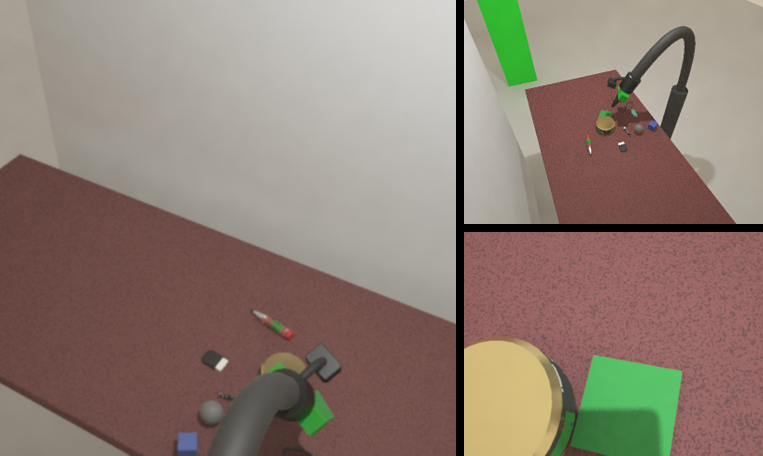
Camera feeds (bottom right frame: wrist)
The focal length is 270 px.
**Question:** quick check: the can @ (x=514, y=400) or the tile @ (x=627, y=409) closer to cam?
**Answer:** can

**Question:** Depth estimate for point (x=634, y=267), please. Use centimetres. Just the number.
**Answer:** 20.2

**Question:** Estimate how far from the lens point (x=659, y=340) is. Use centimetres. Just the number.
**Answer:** 18.0

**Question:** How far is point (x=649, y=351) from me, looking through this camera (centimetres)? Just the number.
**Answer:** 17.8

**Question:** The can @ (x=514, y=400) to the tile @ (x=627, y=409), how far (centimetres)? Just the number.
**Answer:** 6.5

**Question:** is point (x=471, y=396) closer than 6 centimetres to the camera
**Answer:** no

